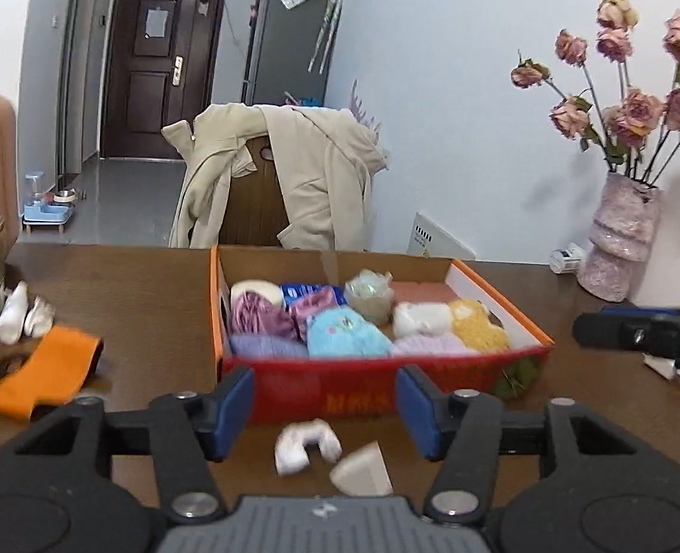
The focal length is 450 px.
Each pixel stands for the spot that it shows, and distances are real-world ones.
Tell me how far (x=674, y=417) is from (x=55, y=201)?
3.15 meters

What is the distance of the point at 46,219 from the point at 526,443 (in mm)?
2878

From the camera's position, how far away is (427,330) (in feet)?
1.53

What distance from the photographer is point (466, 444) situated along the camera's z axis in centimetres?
7.9

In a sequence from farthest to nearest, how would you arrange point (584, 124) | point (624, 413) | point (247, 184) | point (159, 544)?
point (247, 184)
point (584, 124)
point (624, 413)
point (159, 544)

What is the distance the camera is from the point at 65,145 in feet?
10.62

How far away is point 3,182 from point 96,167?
4006 mm

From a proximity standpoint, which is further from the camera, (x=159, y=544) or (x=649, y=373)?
(x=649, y=373)

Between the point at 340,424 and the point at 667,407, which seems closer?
the point at 340,424

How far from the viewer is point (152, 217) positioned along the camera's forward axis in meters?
2.82

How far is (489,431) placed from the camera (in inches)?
3.29

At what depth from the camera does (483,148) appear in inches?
51.16

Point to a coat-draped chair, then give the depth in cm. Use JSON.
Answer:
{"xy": [270, 184], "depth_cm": 116.1}

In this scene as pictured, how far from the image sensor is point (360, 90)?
2.31 meters

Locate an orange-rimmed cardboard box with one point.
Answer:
(502, 294)

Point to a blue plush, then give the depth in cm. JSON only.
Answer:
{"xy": [350, 333], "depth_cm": 41.3}

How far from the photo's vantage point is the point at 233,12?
12.704ft

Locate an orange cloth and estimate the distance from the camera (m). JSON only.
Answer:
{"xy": [37, 378], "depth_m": 0.324}

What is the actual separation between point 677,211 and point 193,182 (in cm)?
110.5

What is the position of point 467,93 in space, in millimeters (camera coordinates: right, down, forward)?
(435, -614, 1372)

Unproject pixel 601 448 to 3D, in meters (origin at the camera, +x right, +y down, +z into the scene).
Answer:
(0.055, 0.037, 0.077)

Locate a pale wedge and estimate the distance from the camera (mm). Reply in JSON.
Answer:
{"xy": [362, 473], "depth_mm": 292}
